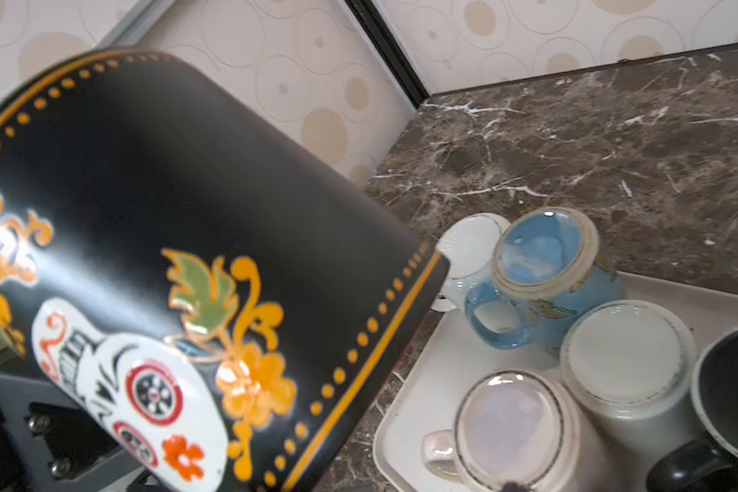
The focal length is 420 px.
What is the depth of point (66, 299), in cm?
9.8
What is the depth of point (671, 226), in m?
0.39
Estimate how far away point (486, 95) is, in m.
0.72
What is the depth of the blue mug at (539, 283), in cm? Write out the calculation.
Actual size ≈ 8.4 cm
Opposite edges: (500, 239), (574, 322)
Size in the image = √((574 - 500)² + (322 - 239)²) = 111 px
Distance = focal length × actual size / size in the image = 420 × 8.4 / 111 = 31.8 cm
